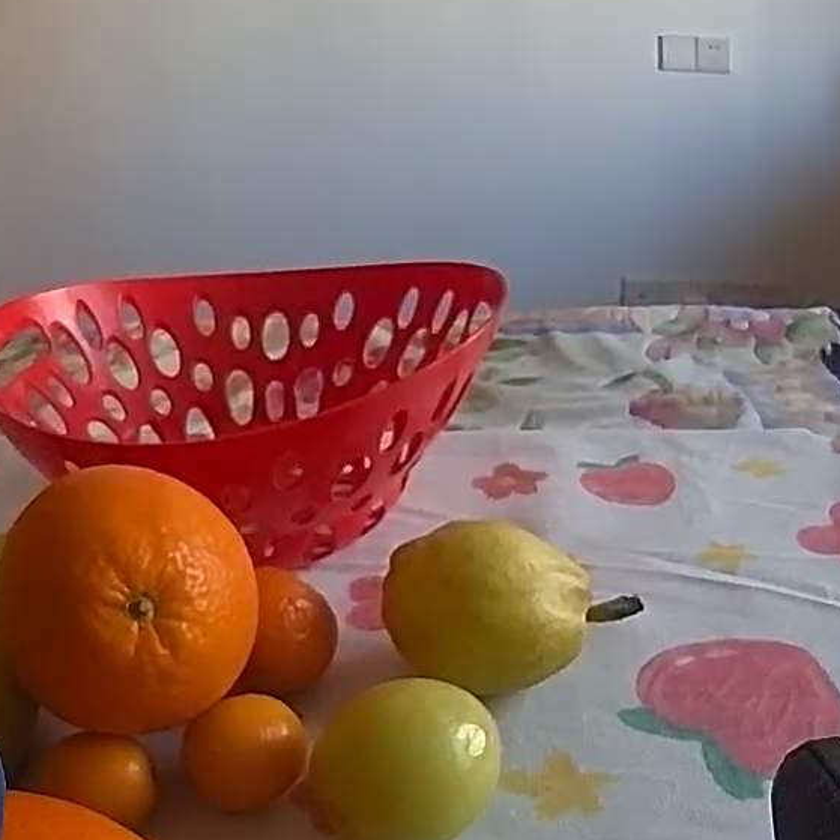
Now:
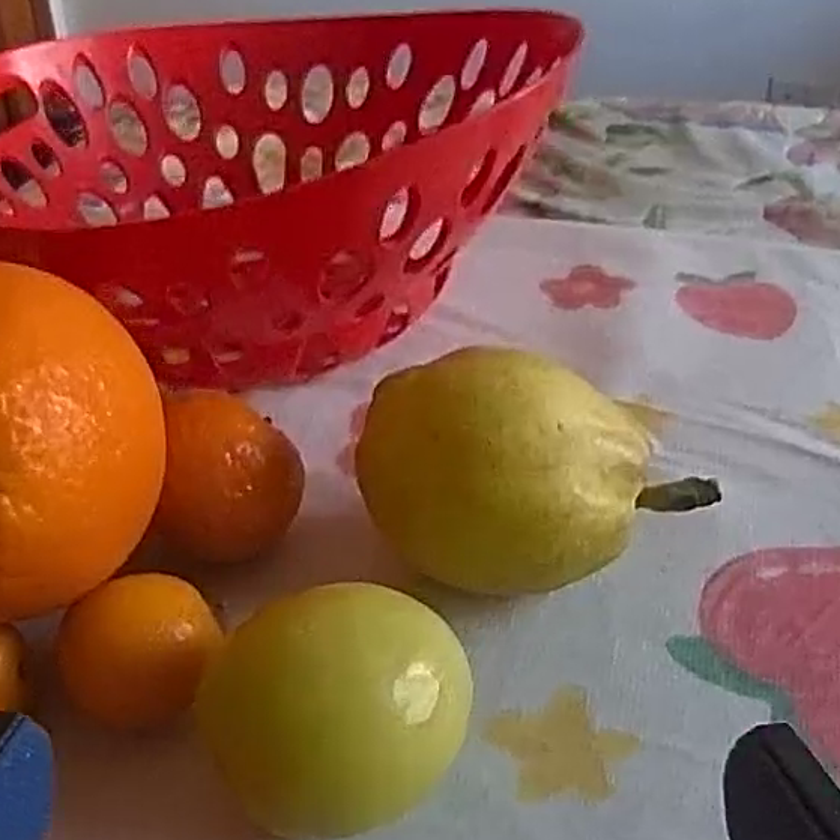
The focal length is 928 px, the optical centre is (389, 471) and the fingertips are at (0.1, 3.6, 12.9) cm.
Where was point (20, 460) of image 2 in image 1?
[192, 598]
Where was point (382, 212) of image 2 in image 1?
[382, 428]
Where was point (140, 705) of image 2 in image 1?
[256, 787]
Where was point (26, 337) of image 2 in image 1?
[182, 513]
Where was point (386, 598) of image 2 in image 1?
[437, 684]
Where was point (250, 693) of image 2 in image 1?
[351, 757]
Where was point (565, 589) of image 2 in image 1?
[539, 685]
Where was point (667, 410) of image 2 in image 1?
[589, 563]
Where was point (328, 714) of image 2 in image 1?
[414, 758]
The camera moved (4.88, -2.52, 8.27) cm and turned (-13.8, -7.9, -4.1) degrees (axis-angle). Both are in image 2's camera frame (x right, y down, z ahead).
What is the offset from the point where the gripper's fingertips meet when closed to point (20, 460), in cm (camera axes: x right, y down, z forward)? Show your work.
In image 1: (192, 598)
Lens distortion: large, but it has little effect on this depth
With the camera's turn undone = (192, 598) rotated by (13.8, 7.9, 4.1) degrees = (323, 363)
Shift in x = 323 - 20 = 303 px
Pixels from centre = 323 - 389 = -66 px
Depth = (focal length * move right - pixels from centre * move ahead) / shift = (928 * 4.88 - (-66) * 8.27) / 303 = (4528.64 - (-545.82)) / 303 = 5074.46 / 303 = 16.7 cm
Right of the camera ≈ -7.1 cm
Down from the camera ≈ -0.2 cm
Offset = (right, down, depth) - fingertips = (-7.1, -0.2, 16.7) - (0.1, 3.6, 12.9) = (-7.2, -3.8, 3.8) cm
Between the fingers? no
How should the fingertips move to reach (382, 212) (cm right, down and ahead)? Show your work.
In image 1: (382, 428)
Lens distortion: small
With the camera's turn undone = (382, 428) rotated by (13.8, 7.9, 4.1) degrees = (525, 200)
Shift in x = 525 - 382 = 143 px
Pixels from centre = 525 - 389 = 136 px
Depth = (focal length * move right - pixels from centre * move ahead) / shift = (928 * 4.88 - 136 * 8.27) / 143 = (4528.64 - 1124.72) / 143 = 3403.92 / 143 = 23.8 cm
Right of the camera ≈ -0.2 cm
Down from the camera ≈ -6.8 cm
Offset = (right, down, depth) - fingertips = (-0.2, -6.8, 23.8) - (0.1, 3.6, 12.9) = (-0.3, -10.4, 10.9) cm
Between the fingers? no
